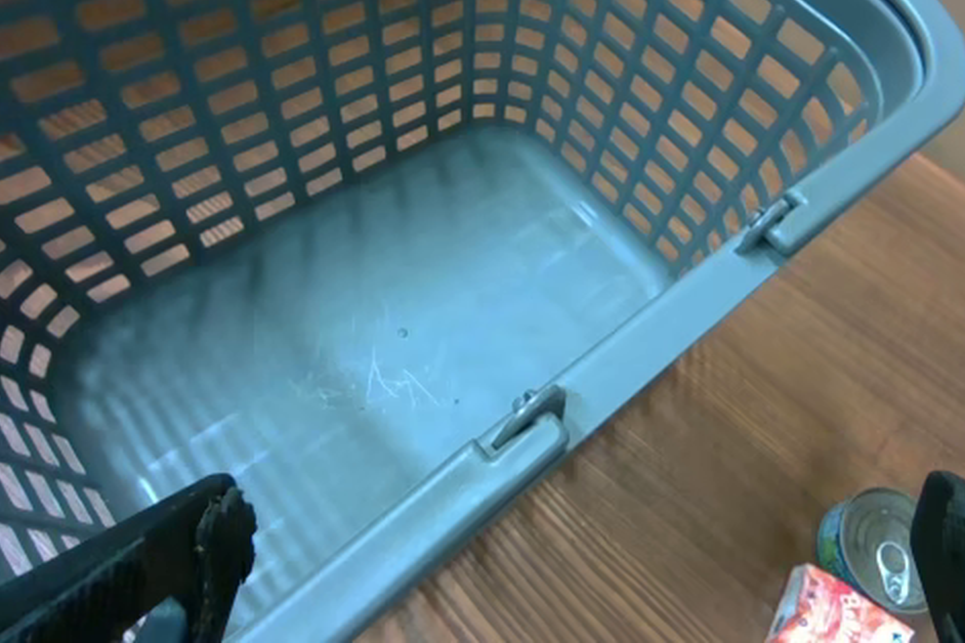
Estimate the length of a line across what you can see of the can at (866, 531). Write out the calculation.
Physical size ≈ 6.4 cm
Opposite edges: (862, 491), (873, 599)
Apparent size = √((873 - 862)² + (599 - 491)²) = 109 px
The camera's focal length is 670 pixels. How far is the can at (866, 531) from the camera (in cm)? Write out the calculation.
Distance = focal length × physical size / apparent size = 670 × 6.4 / 109 = 39.3 cm
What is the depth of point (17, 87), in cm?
28.3
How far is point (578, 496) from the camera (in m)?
0.428
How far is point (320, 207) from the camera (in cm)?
45.9
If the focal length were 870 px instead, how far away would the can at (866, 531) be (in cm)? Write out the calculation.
Distance = focal length × physical size / apparent size = 870 × 6.4 / 109 = 51.1 cm
